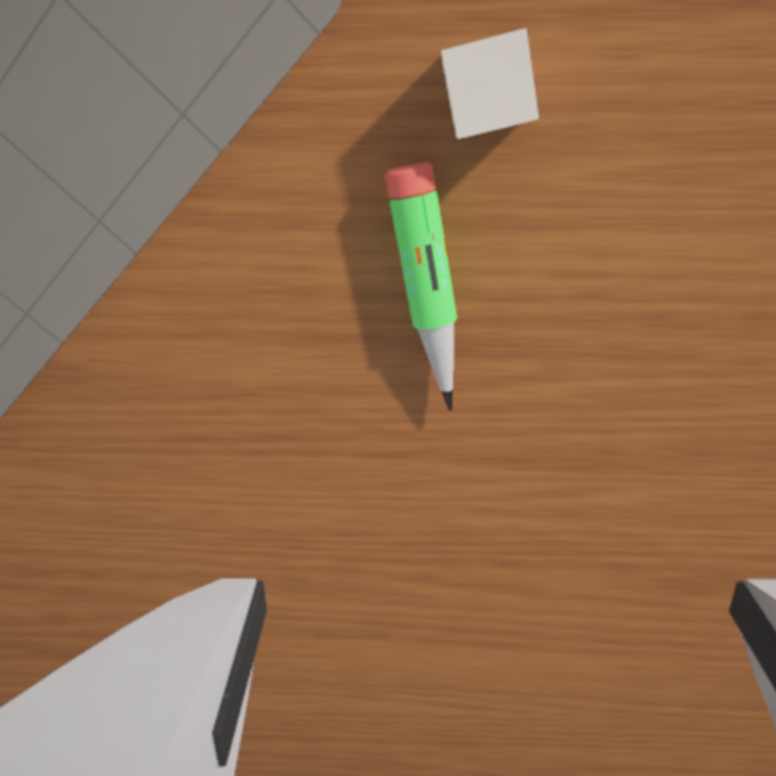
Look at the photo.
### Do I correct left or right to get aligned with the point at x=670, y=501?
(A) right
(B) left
(A) right

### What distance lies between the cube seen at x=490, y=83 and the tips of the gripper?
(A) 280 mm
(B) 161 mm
(B) 161 mm

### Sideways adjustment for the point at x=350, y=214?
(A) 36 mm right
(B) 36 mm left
(B) 36 mm left

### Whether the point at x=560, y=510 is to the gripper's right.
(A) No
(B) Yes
(B) Yes

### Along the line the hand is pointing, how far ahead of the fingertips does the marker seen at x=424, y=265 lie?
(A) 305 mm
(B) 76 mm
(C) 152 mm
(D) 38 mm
(C) 152 mm

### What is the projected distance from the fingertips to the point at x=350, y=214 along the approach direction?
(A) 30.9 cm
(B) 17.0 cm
(B) 17.0 cm

